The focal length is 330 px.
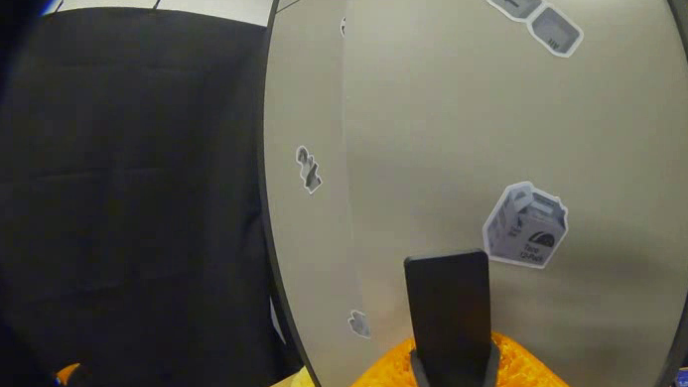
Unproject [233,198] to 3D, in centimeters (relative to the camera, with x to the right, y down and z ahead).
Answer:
(-42.8, 2.1, 117.7)

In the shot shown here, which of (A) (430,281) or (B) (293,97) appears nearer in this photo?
(A) (430,281)

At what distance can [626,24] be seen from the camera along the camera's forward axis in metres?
0.119

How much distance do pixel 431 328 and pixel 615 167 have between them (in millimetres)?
142

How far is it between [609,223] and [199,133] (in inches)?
47.53

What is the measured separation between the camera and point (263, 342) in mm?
1166

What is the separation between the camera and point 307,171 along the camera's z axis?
1.280 ft

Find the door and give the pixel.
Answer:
[518,112]

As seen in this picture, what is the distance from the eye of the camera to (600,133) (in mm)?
132

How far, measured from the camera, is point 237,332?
1.115 m

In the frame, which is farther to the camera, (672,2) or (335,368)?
(335,368)

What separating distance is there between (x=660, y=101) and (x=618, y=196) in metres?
0.081

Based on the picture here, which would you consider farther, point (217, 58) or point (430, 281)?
point (217, 58)

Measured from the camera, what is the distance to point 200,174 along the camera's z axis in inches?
42.82

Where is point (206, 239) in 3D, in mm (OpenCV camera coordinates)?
(-520, 179, 1098)

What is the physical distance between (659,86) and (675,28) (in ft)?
0.250

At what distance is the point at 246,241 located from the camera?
47.19 inches

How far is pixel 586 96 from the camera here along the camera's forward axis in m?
0.133
